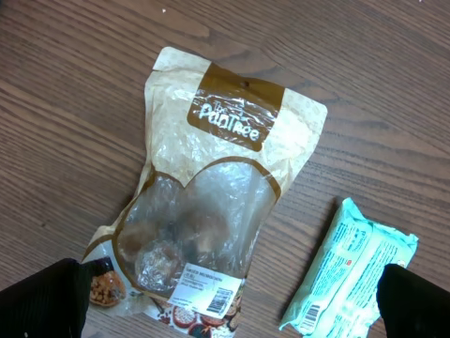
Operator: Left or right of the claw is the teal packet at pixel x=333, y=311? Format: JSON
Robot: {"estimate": "right"}
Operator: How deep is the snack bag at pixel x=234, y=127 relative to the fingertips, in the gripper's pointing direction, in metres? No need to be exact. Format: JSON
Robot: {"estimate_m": 0.17}
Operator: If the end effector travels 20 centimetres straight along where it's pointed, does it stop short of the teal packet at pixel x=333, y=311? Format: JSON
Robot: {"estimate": false}
